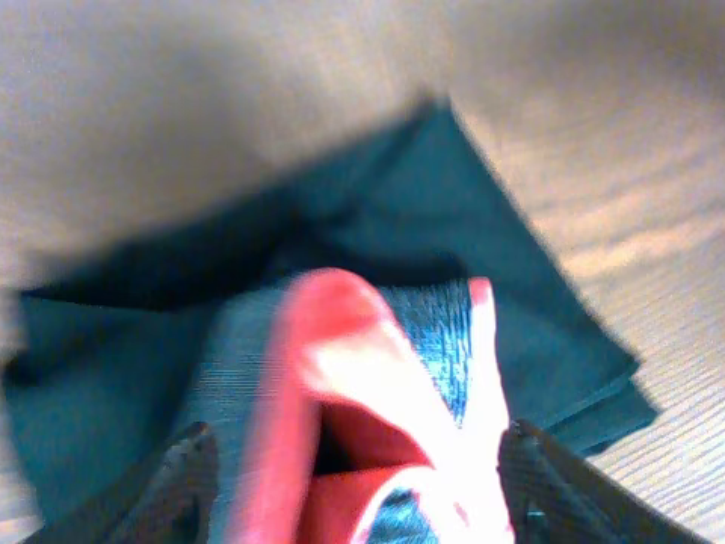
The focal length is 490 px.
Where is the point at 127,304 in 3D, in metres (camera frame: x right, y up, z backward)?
(-0.101, -0.014, -0.210)

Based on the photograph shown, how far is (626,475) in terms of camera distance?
0.860 ft

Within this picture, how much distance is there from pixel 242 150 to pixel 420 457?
156 millimetres

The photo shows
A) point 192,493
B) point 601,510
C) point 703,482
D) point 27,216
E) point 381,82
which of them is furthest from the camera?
point 703,482

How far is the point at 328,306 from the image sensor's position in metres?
0.153

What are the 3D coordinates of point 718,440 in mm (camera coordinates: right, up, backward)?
(204, -97, -279)

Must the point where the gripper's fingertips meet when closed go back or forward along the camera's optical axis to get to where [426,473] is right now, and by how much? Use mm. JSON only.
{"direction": "forward", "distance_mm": 65}

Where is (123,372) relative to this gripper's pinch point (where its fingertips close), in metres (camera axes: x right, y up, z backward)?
(-0.084, -0.002, -0.079)

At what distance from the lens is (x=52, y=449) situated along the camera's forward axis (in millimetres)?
167

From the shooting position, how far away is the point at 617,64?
290 millimetres

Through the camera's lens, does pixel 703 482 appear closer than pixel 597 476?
No

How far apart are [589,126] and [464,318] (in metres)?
0.171

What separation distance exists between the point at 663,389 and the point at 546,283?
114 millimetres

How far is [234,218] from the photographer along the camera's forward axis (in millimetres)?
225

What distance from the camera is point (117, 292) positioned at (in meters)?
0.210

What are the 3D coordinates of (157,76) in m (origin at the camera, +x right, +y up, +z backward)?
(-0.094, 0.090, -0.224)

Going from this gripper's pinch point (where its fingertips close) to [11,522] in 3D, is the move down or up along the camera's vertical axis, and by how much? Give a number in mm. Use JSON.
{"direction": "down", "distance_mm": 66}

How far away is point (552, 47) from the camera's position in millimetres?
280

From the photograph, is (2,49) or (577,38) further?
(577,38)

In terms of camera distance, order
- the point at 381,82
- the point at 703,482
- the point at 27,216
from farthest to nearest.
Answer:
the point at 703,482 > the point at 381,82 > the point at 27,216

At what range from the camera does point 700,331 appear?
28.4cm

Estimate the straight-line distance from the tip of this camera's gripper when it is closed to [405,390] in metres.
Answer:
0.070

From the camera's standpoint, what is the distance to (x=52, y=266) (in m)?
0.205

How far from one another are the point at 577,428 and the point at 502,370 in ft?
0.169

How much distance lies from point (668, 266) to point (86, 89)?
1.042 ft

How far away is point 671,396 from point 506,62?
20.8cm

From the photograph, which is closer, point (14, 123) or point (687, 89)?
point (14, 123)
